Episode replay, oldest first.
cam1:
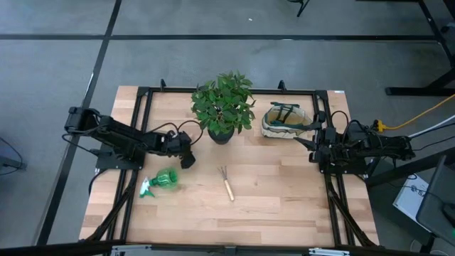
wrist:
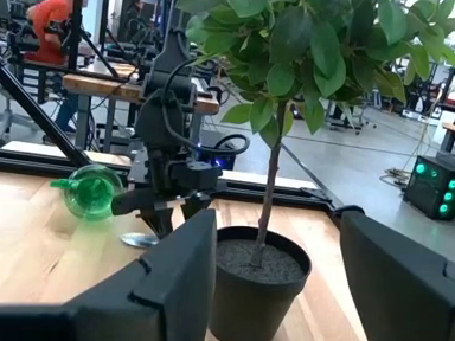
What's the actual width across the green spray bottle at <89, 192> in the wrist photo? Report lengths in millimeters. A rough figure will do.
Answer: 86 millimetres
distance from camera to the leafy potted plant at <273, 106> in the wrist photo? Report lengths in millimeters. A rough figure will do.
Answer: 298 millimetres
